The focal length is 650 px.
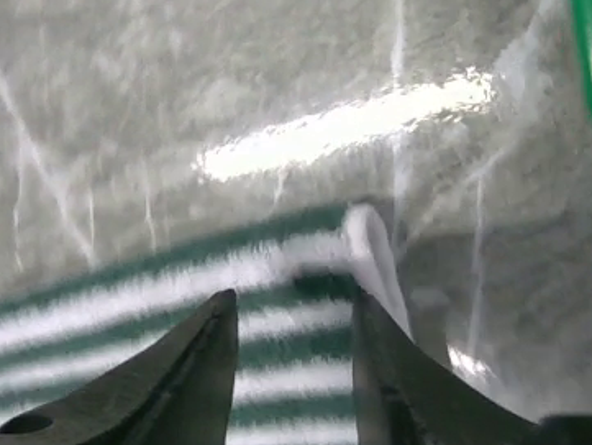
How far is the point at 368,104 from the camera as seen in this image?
15.4 centimetres

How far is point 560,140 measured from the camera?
0.14 m

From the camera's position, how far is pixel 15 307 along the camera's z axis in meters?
0.23

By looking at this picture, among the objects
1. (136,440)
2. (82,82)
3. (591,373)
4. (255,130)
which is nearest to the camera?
(136,440)

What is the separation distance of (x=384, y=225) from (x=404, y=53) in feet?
0.13

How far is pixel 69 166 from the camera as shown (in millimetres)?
205

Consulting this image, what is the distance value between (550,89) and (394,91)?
35 millimetres

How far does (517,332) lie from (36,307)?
0.16 meters

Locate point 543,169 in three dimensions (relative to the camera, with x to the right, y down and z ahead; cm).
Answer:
(5.4, -1.1, 13.8)

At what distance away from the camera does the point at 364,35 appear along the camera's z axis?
0.15m

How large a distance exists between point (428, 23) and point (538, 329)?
0.241ft

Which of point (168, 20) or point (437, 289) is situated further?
point (168, 20)

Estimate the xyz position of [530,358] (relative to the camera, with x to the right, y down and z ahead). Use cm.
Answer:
(5.5, 3.2, 14.8)

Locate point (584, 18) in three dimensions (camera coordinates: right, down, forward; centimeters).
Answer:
(3.4, -2.4, 7.4)

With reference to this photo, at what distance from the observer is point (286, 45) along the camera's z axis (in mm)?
161

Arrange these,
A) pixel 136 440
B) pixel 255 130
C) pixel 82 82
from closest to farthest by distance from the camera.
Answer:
pixel 136 440 < pixel 255 130 < pixel 82 82

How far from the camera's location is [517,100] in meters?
0.14

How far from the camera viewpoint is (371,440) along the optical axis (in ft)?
0.34

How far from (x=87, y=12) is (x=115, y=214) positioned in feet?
0.20

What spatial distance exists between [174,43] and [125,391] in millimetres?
113

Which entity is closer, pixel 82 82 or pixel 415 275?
pixel 415 275

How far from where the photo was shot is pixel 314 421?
0.580ft

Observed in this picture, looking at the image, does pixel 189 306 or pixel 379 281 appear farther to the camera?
pixel 189 306
